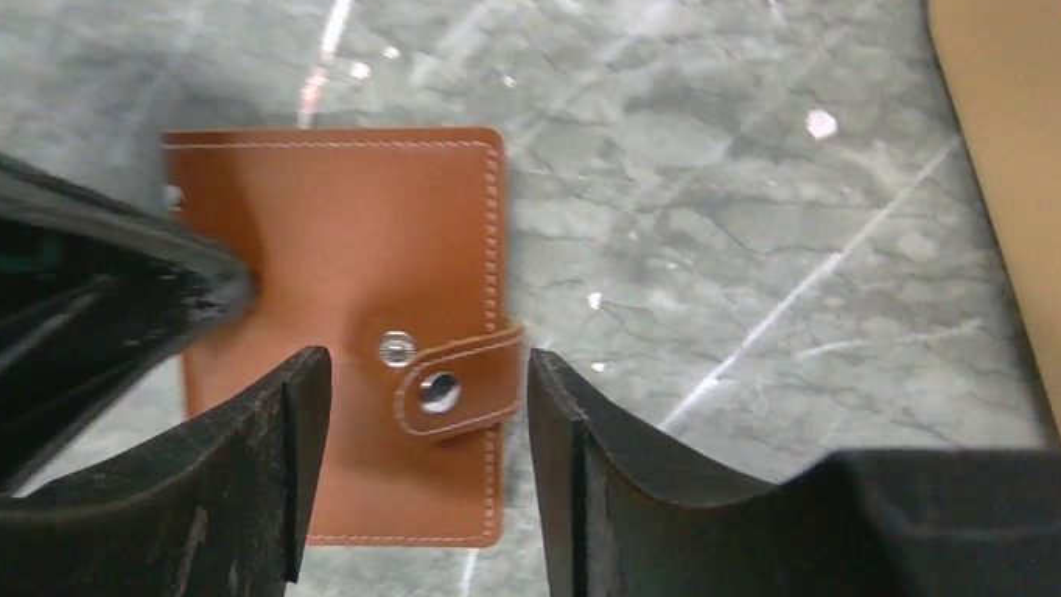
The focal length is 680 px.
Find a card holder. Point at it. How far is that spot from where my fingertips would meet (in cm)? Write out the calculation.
Where the fingertips would meet: pixel (427, 368), depth ≈ 14.9 cm
Card holder: pixel (360, 263), depth ≈ 15.6 cm
Ahead = object depth − fingertip depth = 15.6 − 14.9 = 0.7 cm
Right of the fingertips ≈ -1.6 cm
Down from the fingertips ≈ -2.3 cm
Total distance = √(ahead² + right² + down²) = √(0.7² + (-1.6)² + (-2.3)²) = 2.9 cm
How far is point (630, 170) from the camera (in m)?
0.17
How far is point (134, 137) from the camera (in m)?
0.17
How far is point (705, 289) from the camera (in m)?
0.17
